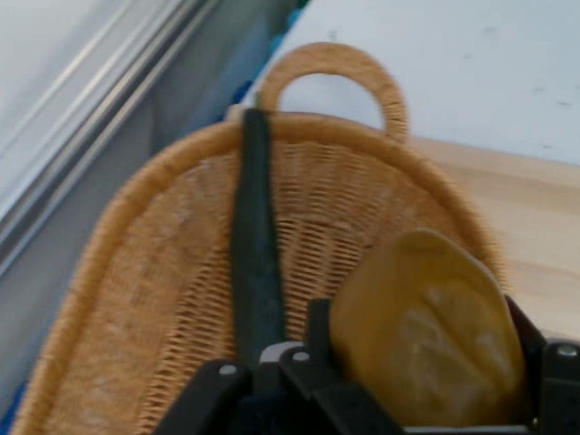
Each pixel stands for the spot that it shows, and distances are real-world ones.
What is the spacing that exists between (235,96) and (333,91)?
42.8cm

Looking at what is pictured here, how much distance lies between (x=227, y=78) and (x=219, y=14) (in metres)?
0.113

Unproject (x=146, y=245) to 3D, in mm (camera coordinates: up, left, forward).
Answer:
(-20, 100, 435)

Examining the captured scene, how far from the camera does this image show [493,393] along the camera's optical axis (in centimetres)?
13.2

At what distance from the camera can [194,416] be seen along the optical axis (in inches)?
4.52

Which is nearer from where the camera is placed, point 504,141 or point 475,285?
point 475,285

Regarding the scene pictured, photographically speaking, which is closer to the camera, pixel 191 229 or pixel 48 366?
pixel 48 366

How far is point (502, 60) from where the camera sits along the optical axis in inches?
21.72

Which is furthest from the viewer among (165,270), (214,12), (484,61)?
(214,12)

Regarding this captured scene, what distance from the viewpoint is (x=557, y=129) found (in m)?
0.514

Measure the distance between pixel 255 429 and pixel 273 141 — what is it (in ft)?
1.062

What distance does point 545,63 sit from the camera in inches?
21.54

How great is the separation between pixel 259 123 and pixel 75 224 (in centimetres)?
33.8

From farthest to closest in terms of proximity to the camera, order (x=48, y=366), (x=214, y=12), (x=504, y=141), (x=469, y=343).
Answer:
1. (x=214, y=12)
2. (x=504, y=141)
3. (x=48, y=366)
4. (x=469, y=343)

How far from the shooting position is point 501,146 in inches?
20.07

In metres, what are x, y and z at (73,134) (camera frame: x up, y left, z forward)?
(0.075, 0.196, 0.567)

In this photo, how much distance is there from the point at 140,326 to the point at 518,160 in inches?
12.48

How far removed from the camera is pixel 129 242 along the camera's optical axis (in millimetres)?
423

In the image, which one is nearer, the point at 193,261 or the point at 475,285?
the point at 475,285

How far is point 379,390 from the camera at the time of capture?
5.28 inches

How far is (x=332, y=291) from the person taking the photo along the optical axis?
1.453 feet

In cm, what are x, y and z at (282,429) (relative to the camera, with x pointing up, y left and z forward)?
(-4.4, 0.1, 13.0)

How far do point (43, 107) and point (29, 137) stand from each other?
36 millimetres
